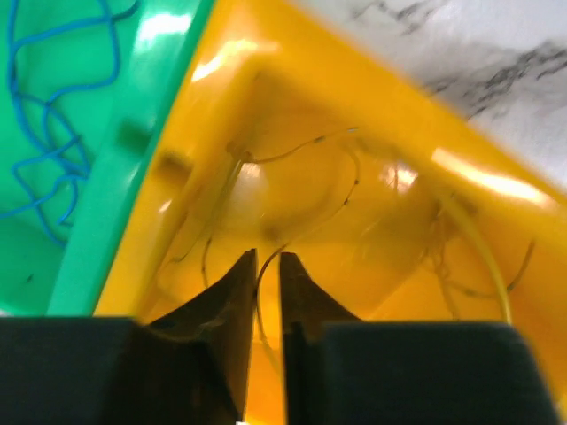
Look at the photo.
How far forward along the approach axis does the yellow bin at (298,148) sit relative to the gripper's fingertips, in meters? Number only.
0.026
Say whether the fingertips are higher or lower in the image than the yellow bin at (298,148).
lower
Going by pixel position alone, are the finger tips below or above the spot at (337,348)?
above
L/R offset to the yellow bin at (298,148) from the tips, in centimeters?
right: 1.1
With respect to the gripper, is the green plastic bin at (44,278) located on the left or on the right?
left
